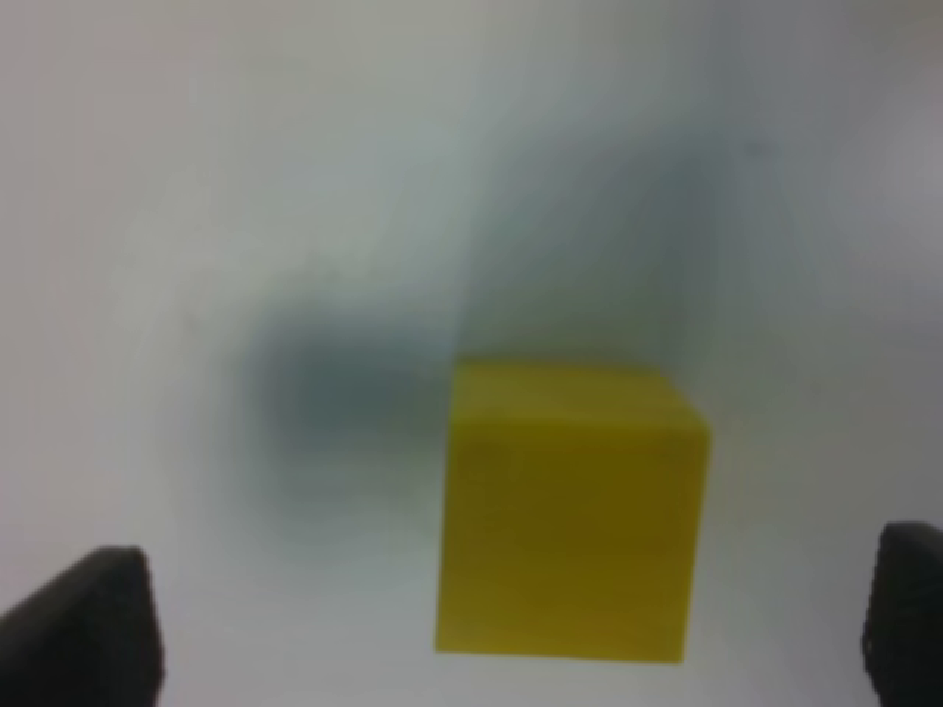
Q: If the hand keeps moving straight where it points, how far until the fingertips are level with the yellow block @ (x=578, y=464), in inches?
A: About 0.5 in
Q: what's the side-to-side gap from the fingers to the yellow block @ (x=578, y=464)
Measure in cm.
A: Right: 1.1 cm
